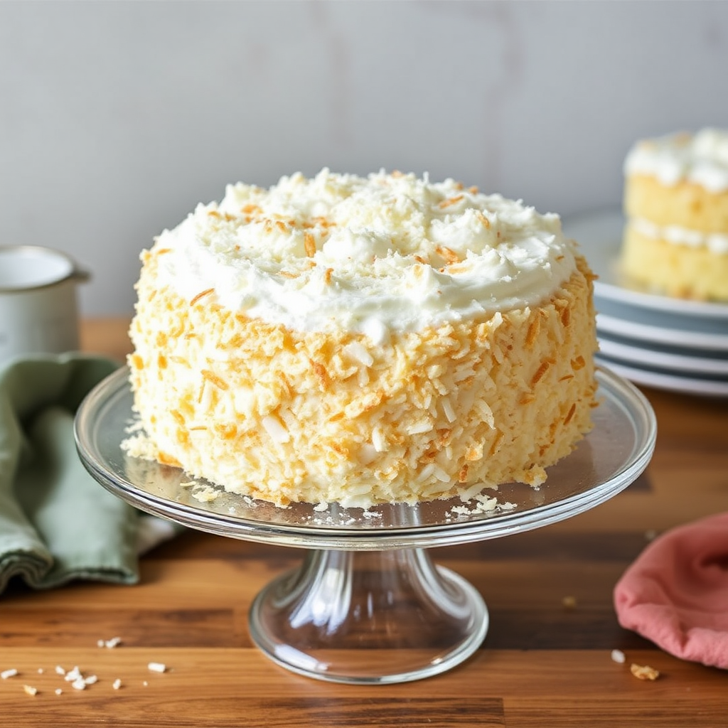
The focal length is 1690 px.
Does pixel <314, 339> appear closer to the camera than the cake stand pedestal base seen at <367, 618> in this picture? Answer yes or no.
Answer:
yes
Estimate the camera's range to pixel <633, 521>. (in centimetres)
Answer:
Close to 97 centimetres.
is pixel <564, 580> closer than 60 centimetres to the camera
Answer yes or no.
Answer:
no
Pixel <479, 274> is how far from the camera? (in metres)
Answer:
I'd say 0.76 metres.
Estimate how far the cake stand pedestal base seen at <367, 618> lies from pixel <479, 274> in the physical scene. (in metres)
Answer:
Estimated: 0.20 metres.
